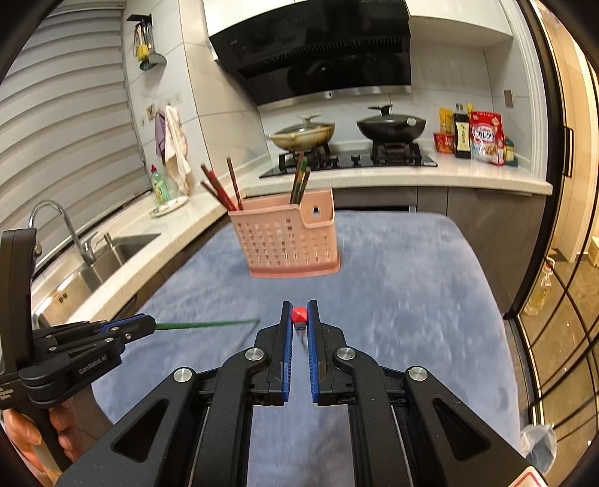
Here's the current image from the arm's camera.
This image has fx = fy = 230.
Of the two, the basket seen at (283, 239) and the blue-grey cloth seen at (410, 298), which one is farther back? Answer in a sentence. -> Between the basket seen at (283, 239) and the blue-grey cloth seen at (410, 298), the object deeper in the scene is the basket.
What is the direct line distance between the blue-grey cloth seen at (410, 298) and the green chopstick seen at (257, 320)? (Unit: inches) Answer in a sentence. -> The straight-line distance between the blue-grey cloth seen at (410, 298) and the green chopstick seen at (257, 320) is 10.0 inches.
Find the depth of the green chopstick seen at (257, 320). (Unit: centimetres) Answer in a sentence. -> The green chopstick seen at (257, 320) is at a depth of 36.6 centimetres.
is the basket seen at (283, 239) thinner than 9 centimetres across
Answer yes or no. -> No
